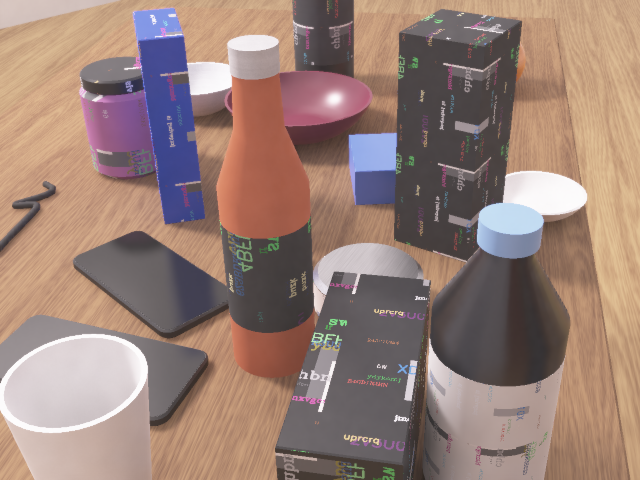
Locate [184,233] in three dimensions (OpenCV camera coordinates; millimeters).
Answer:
(-124, -6, 736)

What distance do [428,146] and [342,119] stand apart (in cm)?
21.2

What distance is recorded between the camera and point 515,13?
3.97 metres

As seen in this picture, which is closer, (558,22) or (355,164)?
(355,164)

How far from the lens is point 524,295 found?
380 mm

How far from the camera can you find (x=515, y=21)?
0.63 metres

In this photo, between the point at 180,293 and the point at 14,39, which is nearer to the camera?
the point at 180,293

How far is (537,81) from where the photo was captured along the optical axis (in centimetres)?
103.9

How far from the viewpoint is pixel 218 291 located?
64.2 centimetres

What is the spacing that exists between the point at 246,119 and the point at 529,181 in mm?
388

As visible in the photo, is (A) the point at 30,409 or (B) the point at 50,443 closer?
(B) the point at 50,443

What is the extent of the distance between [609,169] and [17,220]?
213.1 cm

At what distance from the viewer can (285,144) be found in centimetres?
49.3

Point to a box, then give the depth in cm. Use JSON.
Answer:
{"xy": [452, 127], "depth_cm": 62.9}

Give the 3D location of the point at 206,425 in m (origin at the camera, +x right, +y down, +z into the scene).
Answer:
(-0.074, 0.122, 0.527)

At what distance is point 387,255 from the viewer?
0.63m

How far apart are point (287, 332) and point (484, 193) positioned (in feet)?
0.74

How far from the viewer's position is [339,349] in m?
0.44
